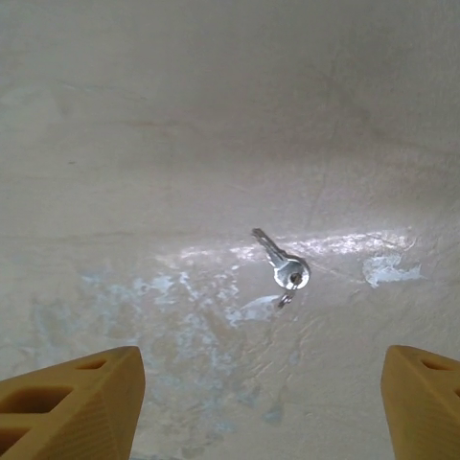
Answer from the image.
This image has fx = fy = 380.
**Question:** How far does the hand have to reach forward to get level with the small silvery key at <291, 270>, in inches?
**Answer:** 2.5 inches.

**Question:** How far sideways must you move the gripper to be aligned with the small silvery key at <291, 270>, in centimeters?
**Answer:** 1.0 centimeters right.

